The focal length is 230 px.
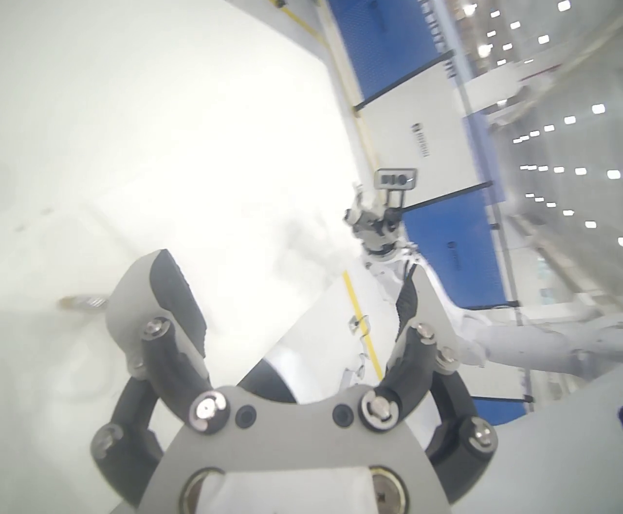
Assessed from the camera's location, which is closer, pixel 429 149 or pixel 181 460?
pixel 181 460

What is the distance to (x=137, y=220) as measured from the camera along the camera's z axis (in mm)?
233

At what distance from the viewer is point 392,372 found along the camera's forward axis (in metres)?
0.07

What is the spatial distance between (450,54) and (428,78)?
0.27 m

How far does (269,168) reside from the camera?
0.41m

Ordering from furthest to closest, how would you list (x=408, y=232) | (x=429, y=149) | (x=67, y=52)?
(x=408, y=232)
(x=429, y=149)
(x=67, y=52)

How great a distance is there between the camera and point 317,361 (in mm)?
1396

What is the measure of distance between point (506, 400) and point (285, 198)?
4124mm

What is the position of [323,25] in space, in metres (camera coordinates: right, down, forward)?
(0.242, -2.709, 2.566)

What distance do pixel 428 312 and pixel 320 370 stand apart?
4.835 feet

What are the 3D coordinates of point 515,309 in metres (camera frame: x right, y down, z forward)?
(2.413, 0.603, 2.509)

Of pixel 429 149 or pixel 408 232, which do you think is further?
pixel 408 232

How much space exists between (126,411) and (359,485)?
7.3 centimetres

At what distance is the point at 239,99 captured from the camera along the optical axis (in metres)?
0.38

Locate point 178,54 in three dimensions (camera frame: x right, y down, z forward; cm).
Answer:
(-17.1, -27.7, 30.0)

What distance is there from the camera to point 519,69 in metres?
3.32

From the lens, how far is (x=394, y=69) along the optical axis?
239.4cm

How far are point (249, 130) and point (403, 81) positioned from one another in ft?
9.38

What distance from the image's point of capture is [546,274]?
4.05 meters

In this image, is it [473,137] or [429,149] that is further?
[429,149]

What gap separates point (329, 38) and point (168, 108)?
3.35 metres

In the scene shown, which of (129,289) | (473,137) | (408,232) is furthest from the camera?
(408,232)

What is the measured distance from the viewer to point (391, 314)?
2488 mm
